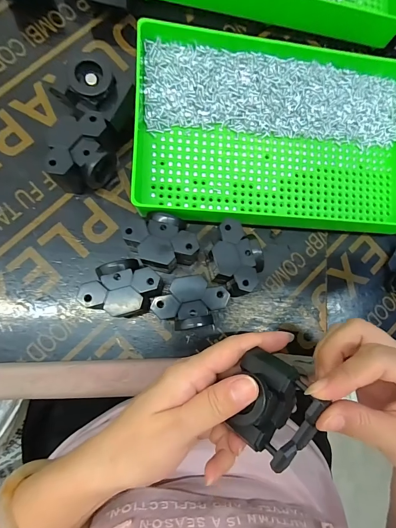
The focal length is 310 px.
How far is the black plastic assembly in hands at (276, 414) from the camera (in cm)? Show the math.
Edges: (239, 361), (314, 436)
Physical size ≈ 6.8 cm
Apparent size = √((314 − 239)² + (436 − 361)²) = 106 px
Depth = focal length × physical size ÷ apparent size = 310 × 6.8 ÷ 106 = 19.9 cm
